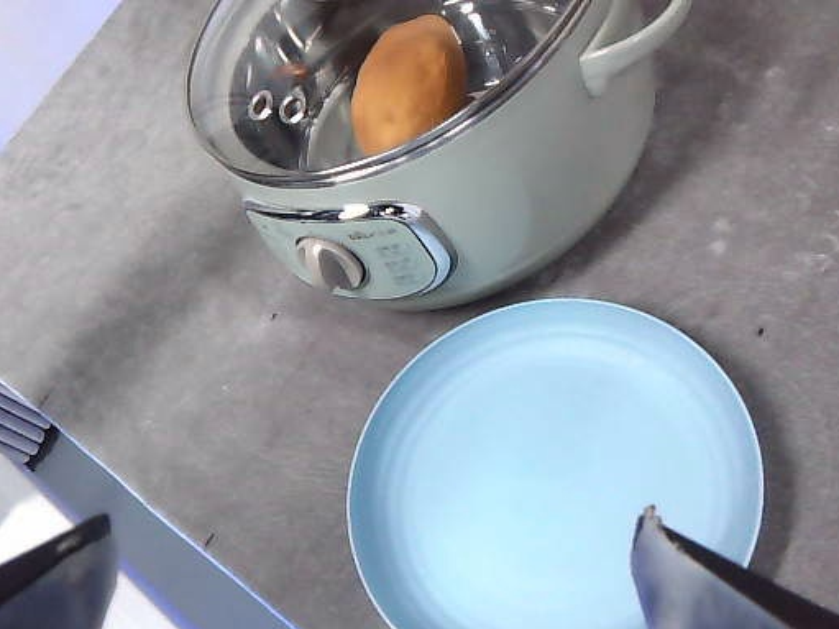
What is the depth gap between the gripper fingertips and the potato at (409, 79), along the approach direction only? about 32.3 cm
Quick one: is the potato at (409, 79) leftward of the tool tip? no
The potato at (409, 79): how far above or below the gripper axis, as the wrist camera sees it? up 8.5 cm
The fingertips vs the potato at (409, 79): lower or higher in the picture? lower
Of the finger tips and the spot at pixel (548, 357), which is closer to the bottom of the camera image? the finger tips
